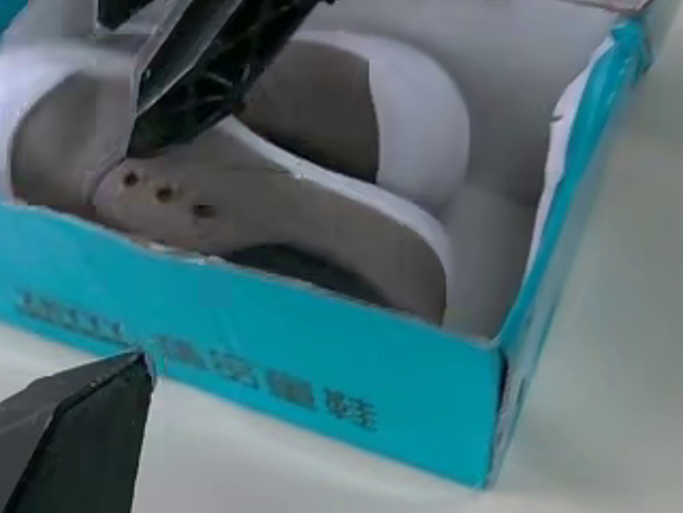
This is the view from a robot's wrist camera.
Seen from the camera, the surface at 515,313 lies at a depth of 0.195 m.
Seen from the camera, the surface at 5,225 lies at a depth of 0.250 m.
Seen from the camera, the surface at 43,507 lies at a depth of 0.069 m.
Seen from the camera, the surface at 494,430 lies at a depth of 0.213 m.
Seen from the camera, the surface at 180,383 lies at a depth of 0.278 m.
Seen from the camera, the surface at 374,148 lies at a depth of 0.260 m.
